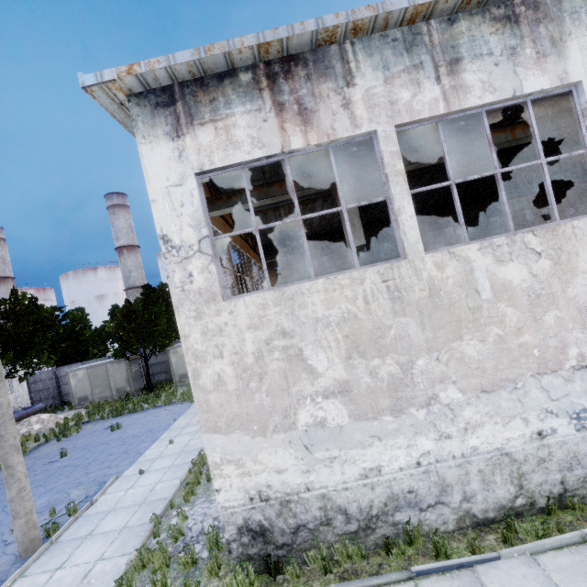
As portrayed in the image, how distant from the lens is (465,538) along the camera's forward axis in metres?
5.52

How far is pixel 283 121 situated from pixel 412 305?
446cm

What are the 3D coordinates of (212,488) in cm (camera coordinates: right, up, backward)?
(-250, -600, -904)

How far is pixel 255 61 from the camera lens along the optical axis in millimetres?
5863

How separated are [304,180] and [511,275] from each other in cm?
581

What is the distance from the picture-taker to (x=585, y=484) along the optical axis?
5637 mm

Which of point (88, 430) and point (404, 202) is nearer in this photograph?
point (404, 202)

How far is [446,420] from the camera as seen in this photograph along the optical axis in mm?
5711

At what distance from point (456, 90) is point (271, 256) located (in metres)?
16.2

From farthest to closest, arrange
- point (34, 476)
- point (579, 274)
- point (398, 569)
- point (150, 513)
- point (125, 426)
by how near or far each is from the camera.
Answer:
1. point (125, 426)
2. point (34, 476)
3. point (150, 513)
4. point (579, 274)
5. point (398, 569)

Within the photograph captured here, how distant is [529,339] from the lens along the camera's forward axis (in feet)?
18.7

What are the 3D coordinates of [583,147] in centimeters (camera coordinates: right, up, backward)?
(587, 296, -593)

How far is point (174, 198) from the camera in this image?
589 centimetres

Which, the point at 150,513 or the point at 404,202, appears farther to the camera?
the point at 150,513

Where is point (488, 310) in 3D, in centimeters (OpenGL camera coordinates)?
(380, -33, -572)

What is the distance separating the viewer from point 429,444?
225 inches

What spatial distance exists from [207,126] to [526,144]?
1683 centimetres

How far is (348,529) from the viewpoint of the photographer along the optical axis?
5.72m

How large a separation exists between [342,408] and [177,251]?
14.8 ft

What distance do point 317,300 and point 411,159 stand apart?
5.86 metres

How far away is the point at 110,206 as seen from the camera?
74875 mm

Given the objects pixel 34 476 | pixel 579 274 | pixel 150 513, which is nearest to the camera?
pixel 579 274
